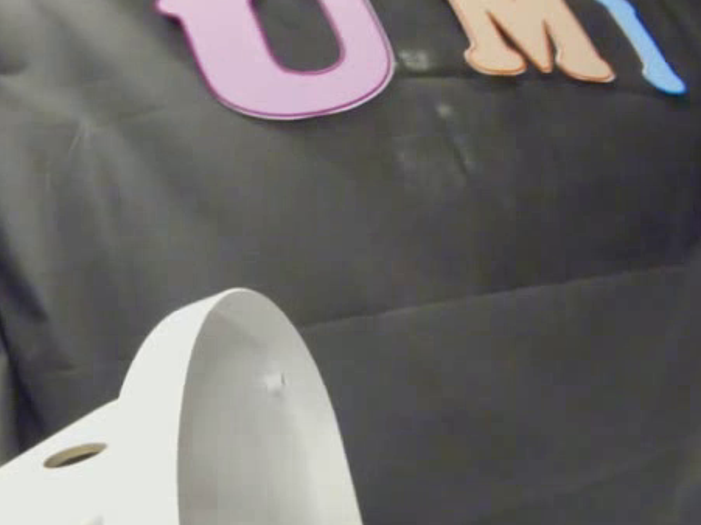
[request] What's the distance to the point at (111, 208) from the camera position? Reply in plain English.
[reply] 59.9cm, roughly.
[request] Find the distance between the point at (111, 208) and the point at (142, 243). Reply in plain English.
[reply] approx 6.6cm
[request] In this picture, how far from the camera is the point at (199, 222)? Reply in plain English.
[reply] I'd say 63.4cm.
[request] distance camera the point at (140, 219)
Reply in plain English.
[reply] The depth is 61.3cm.
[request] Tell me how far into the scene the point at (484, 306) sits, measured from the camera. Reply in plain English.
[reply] I'd estimate 70.9cm.
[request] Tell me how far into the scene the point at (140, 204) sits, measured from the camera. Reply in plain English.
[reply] Somewhere near 61.6cm.
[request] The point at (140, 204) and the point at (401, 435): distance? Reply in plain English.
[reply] It's about 49.7cm.
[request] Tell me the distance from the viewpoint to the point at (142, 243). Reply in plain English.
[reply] About 60.9cm.
